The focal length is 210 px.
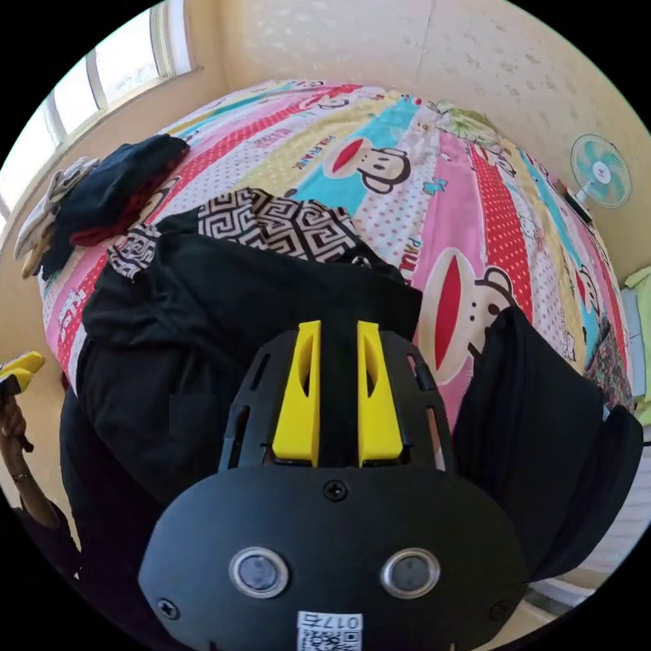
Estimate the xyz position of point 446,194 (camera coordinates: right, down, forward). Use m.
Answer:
(0.227, -0.252, 0.311)

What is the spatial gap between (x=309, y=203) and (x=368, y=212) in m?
0.092

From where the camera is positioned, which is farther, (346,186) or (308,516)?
(346,186)

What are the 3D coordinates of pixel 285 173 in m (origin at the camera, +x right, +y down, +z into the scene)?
(-0.074, -0.273, 0.315)

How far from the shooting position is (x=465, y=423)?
0.171m

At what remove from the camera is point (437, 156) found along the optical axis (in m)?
0.373

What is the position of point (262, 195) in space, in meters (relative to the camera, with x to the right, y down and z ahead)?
(-0.097, -0.197, 0.275)

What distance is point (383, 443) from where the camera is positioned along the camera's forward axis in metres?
0.059

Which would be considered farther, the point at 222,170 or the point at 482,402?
the point at 222,170

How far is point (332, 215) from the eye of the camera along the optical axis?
26.2cm

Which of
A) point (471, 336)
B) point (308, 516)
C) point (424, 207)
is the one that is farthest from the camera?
point (424, 207)

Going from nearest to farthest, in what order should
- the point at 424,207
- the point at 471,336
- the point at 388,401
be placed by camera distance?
the point at 388,401, the point at 471,336, the point at 424,207

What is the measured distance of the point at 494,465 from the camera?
128 millimetres

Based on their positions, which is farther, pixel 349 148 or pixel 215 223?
pixel 349 148

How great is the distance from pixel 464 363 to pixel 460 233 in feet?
0.704

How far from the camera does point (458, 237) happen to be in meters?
0.272

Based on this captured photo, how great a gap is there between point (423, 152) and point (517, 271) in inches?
14.49

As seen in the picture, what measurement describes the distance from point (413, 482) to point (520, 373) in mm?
209

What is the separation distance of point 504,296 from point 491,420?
7.13 inches

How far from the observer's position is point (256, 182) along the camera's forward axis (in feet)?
0.997

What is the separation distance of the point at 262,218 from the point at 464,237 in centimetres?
31.0

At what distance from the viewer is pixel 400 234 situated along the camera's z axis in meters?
0.274

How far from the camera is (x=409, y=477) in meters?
0.044
